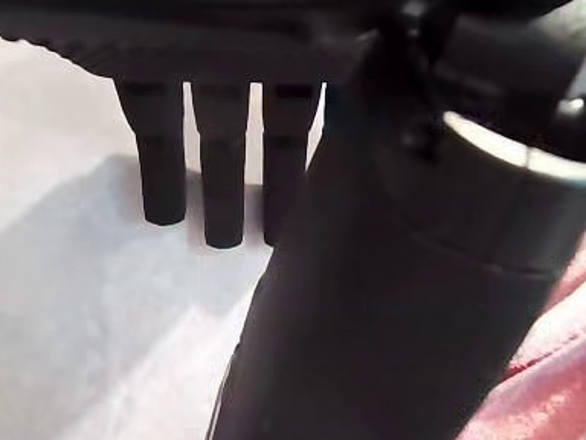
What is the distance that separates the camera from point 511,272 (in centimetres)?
5.7

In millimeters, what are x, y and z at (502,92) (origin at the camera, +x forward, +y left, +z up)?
(52, -24, 14)

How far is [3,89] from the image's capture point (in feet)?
0.44

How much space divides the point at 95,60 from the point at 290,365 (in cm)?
5.6

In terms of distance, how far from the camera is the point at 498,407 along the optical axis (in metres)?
0.15

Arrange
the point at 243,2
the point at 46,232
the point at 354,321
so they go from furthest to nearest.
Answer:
the point at 46,232 > the point at 354,321 > the point at 243,2

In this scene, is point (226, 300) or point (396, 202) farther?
point (226, 300)

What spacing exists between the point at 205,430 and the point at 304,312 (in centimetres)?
14.1

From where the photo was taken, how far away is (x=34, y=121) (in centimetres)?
13.8

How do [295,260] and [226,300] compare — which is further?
[226,300]

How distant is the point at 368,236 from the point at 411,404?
0.03m

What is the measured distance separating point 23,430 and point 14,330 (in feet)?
0.14

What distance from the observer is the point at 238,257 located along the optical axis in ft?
0.55

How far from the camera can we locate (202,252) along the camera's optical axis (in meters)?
0.16

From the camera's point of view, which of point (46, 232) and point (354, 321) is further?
point (46, 232)

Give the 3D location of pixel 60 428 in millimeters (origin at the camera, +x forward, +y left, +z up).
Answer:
(176, 88, -79)

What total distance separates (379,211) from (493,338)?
0.078ft

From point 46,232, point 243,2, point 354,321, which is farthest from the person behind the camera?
point 46,232

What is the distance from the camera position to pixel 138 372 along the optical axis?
175 mm

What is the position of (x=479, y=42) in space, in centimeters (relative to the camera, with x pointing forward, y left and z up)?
(4.9, -2.0, 1.9)

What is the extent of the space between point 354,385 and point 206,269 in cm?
10.1

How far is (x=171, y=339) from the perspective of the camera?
173mm

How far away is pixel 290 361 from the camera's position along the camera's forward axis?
7.8 cm
